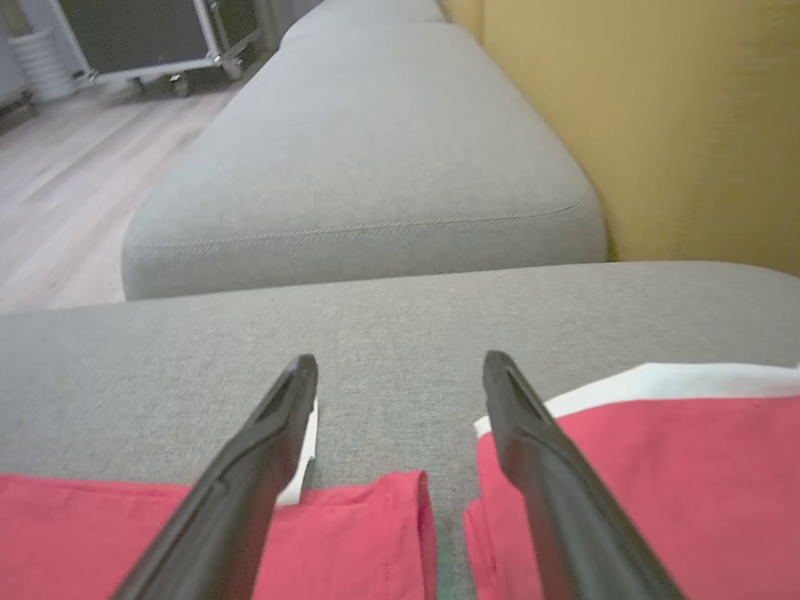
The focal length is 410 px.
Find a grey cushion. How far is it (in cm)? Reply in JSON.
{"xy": [380, 167], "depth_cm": 45.2}
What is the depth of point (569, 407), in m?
0.159
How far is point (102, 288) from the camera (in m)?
0.958
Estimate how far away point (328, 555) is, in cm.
14.8
